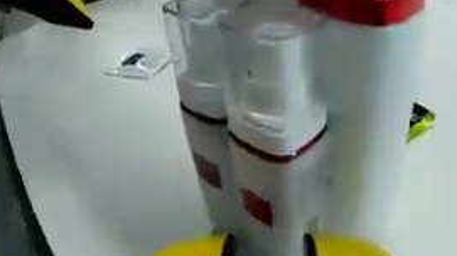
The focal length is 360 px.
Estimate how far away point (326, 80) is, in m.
0.11
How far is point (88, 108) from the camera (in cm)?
28.9
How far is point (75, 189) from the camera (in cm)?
20.2
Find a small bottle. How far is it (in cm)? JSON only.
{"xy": [277, 110], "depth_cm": 10.2}
